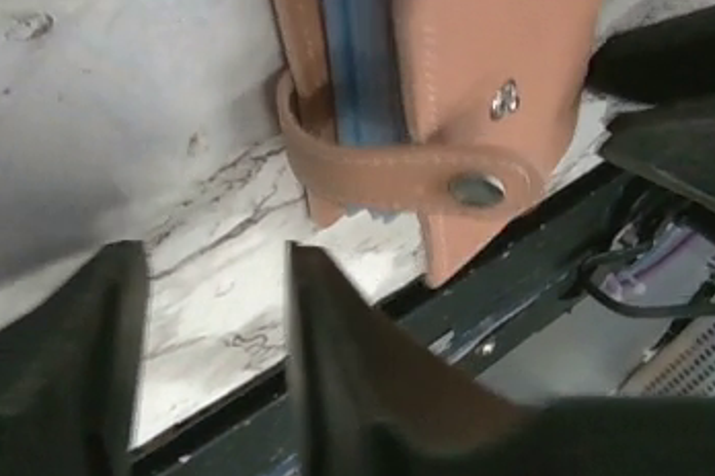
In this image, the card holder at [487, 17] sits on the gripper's right.
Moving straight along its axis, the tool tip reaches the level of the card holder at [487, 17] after 2cm.
